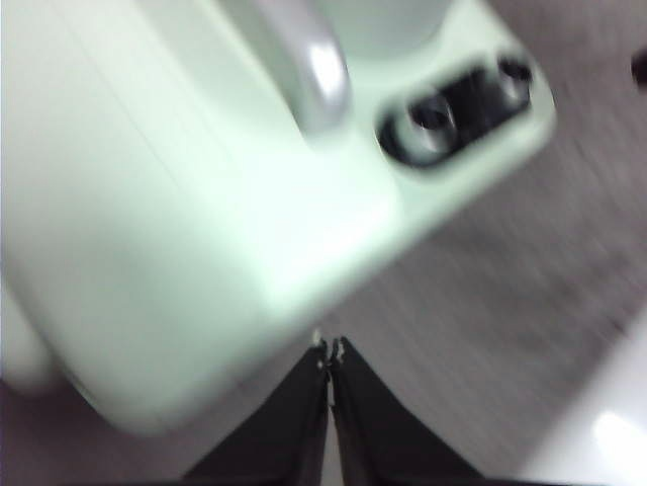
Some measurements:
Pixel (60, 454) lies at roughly 22.2 centimeters from the camera.
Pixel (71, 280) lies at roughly 17.5 centimeters from the camera.
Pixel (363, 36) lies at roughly 26.6 centimeters from the camera.
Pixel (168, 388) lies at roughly 16.9 centimeters from the camera.
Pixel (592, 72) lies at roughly 45.9 centimeters from the camera.
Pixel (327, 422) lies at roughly 11.6 centimeters from the camera.
